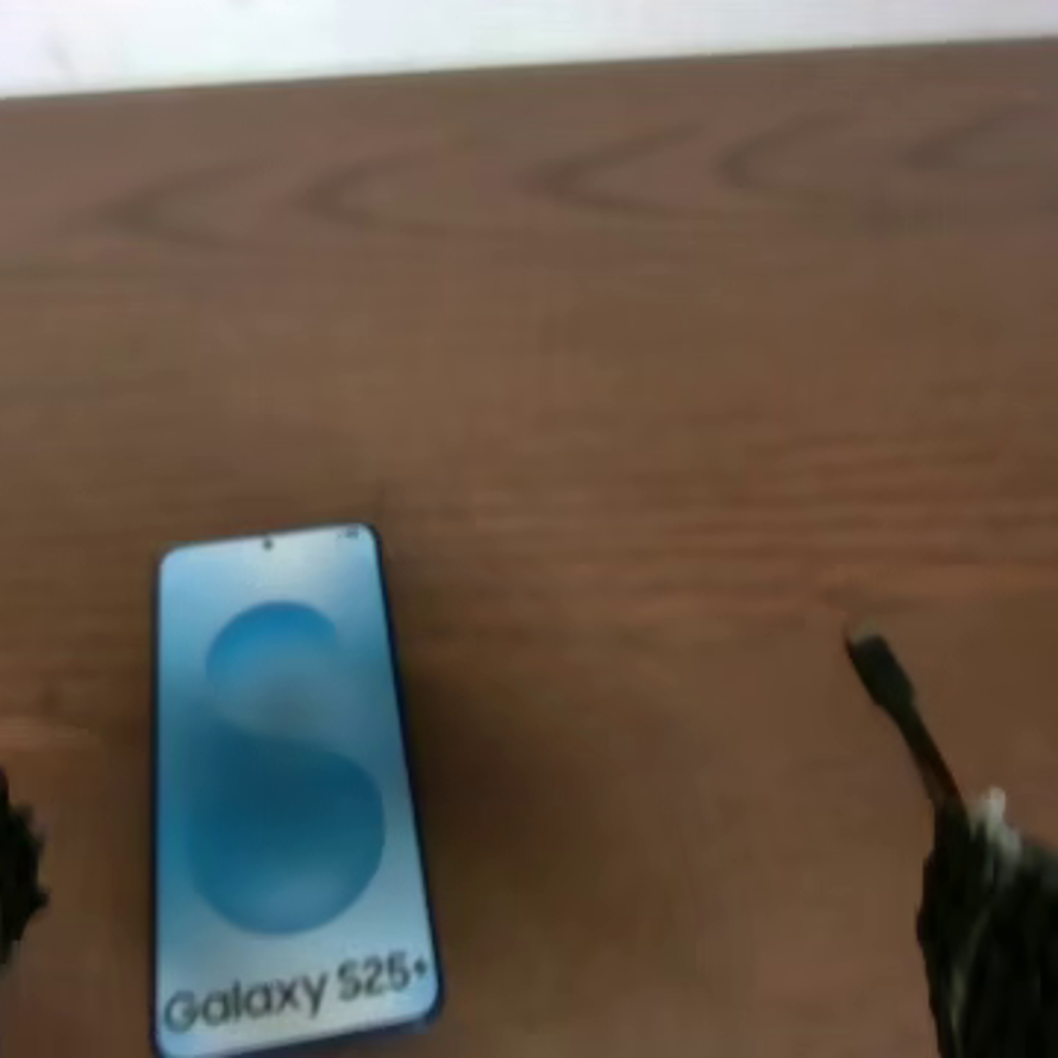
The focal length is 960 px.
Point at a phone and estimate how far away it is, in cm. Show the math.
Pixel: (295, 936)
Edges: (154, 808), (410, 772)
Apparent span = sqrt((410 - 154)^2 + (808 - 772)^2) = 259 px
Actual span: about 7.4 cm
Distance = focal length * actual span / apparent span = 960 * 7.4 / 259 = 27.4 cm
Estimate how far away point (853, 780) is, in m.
0.297
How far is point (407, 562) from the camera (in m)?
0.333
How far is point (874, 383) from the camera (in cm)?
39.3
